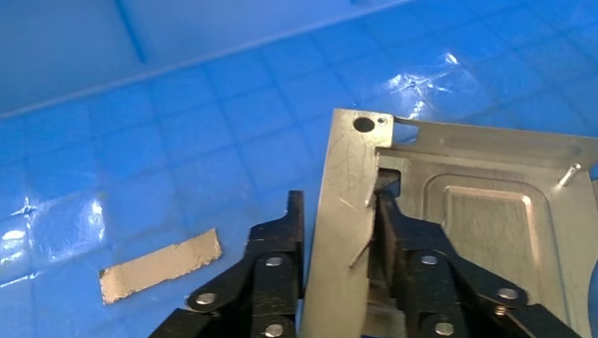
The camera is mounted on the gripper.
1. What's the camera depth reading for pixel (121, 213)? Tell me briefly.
Estimated at 28.4 centimetres.
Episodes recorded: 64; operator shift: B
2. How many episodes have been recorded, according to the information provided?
A total of 64 episodes have been recorded.
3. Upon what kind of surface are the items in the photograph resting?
They are resting on a glossy blue surface marked with a grid of lines.
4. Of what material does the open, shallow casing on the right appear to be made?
Silvery sheet metal
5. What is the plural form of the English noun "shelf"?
Shelves
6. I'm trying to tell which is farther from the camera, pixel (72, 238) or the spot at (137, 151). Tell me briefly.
It's the spot at (137, 151).
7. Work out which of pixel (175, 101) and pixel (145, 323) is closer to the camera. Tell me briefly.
The closer one is pixel (145, 323).
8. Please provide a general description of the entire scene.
Two dark gripper fingers are positioned on either side of the edge of an object on the right. A small, flat, tan strip with rough edges lies separately on the left. Shiny reflections are visible in several places in the background.
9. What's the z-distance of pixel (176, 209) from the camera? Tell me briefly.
Approximately 28.1 centimetres.
